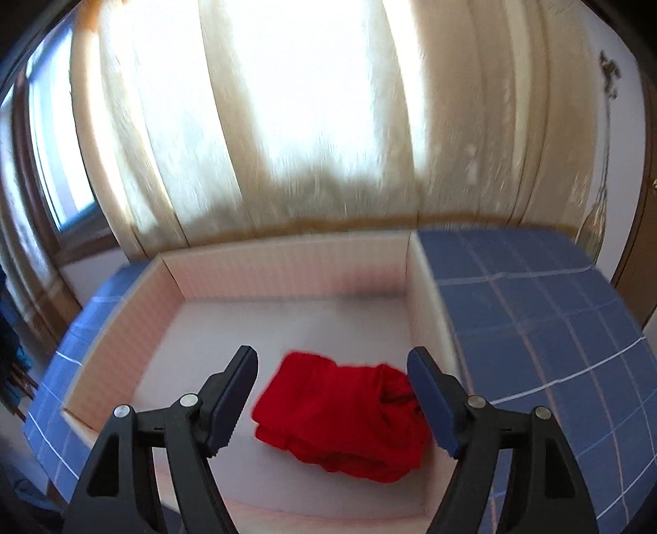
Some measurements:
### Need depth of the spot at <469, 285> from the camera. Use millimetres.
roughly 318 mm

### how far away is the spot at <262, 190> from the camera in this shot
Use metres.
roughly 0.398 m

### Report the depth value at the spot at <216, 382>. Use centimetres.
roughly 7.8 cm

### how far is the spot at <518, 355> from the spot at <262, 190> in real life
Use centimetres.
roughly 44.3 cm

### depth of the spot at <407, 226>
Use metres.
roughly 0.424 m

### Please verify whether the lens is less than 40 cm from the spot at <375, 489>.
yes

